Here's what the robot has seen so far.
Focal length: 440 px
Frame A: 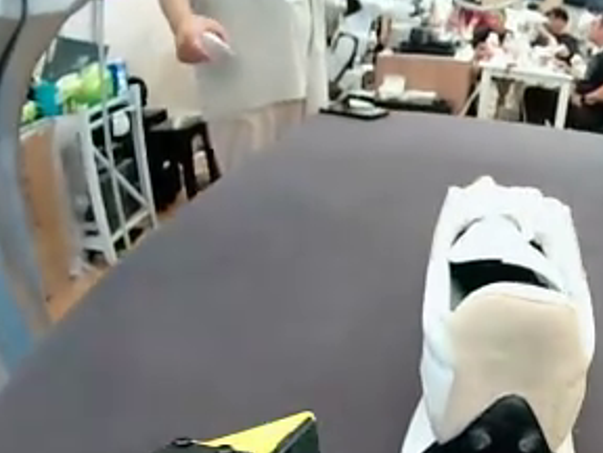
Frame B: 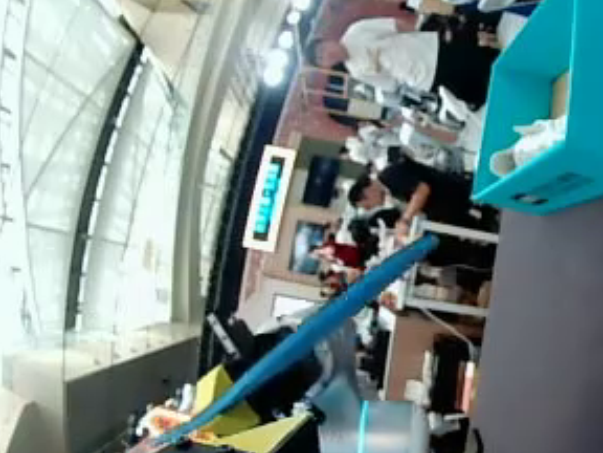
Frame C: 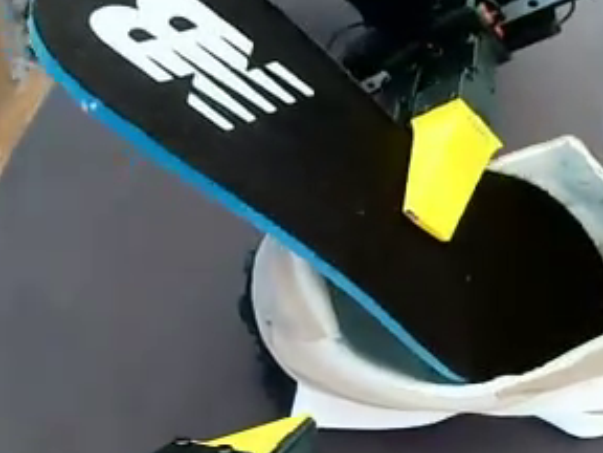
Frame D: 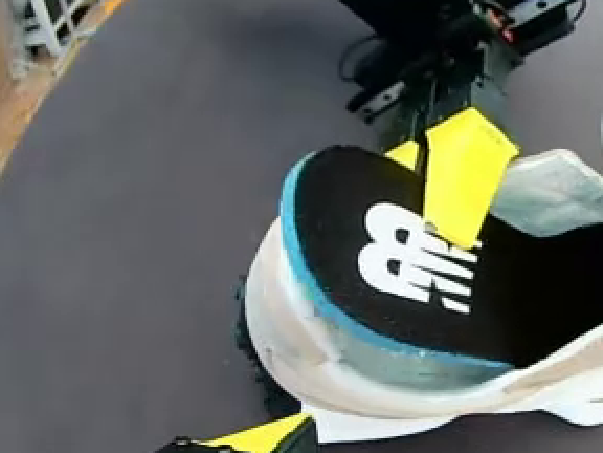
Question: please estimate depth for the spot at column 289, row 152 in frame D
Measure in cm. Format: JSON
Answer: {"estimate_cm": 29.5}

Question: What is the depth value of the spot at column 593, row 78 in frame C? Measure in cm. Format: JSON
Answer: {"estimate_cm": 32.1}

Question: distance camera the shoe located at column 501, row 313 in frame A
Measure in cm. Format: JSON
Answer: {"estimate_cm": 14.3}

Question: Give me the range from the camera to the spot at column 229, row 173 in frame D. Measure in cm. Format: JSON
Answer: {"estimate_cm": 29.1}

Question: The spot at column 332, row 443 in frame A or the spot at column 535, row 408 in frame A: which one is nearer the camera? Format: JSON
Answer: {"estimate": "spot at column 535, row 408 in frame A"}

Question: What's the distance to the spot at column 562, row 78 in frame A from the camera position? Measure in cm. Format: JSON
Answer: {"estimate_cm": 224.8}

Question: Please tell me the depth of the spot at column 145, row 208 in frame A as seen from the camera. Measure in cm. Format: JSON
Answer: {"estimate_cm": 228.1}

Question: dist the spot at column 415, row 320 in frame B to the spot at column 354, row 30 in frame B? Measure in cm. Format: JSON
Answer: {"estimate_cm": 190.1}

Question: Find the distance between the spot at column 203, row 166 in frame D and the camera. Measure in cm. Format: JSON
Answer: {"estimate_cm": 29.6}

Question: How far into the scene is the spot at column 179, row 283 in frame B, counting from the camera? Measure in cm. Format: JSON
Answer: {"estimate_cm": 732.8}

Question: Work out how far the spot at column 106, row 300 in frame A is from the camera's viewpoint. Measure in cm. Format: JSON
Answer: {"estimate_cm": 38.8}

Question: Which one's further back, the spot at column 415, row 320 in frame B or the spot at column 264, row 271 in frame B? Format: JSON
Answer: {"estimate": "spot at column 264, row 271 in frame B"}

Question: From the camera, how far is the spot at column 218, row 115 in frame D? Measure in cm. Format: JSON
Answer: {"estimate_cm": 31.8}

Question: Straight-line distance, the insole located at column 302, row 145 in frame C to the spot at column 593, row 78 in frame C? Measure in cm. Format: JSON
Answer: {"estimate_cm": 35.3}

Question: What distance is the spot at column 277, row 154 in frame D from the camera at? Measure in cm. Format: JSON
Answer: {"estimate_cm": 29.5}

